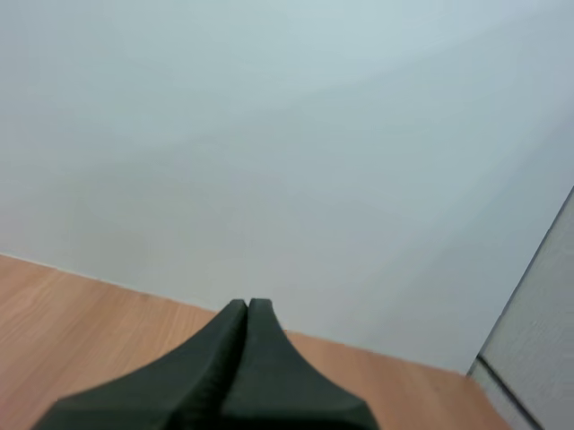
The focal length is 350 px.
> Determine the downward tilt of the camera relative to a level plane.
about 16°
